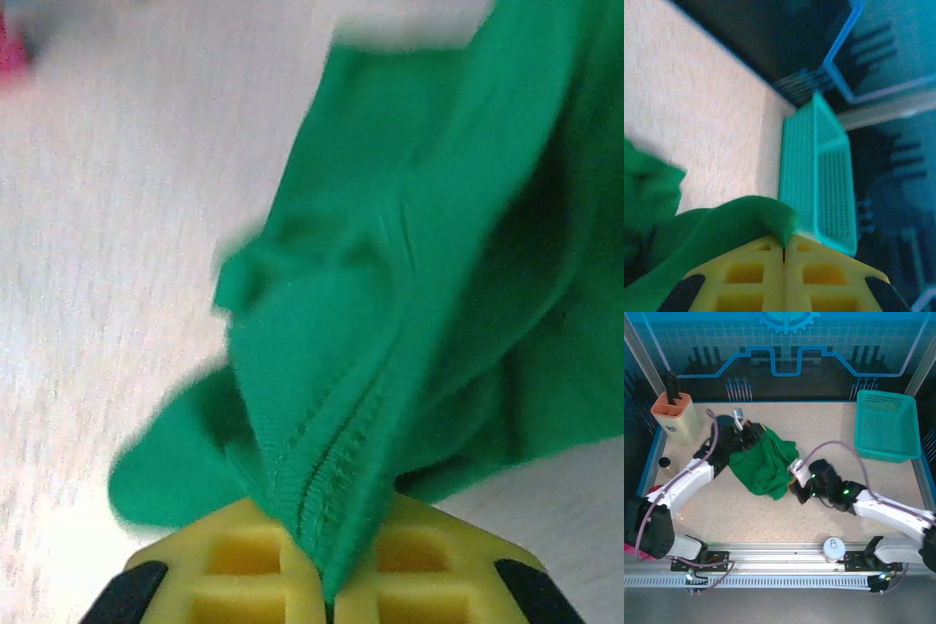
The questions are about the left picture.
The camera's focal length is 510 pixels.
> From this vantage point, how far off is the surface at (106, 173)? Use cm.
35.3 centimeters
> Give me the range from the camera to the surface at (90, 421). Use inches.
10.5 inches
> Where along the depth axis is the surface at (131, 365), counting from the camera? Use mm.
280 millimeters
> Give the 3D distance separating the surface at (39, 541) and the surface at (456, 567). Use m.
0.244 meters
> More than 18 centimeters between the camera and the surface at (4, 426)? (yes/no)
Yes
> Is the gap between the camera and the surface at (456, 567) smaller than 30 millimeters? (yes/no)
No
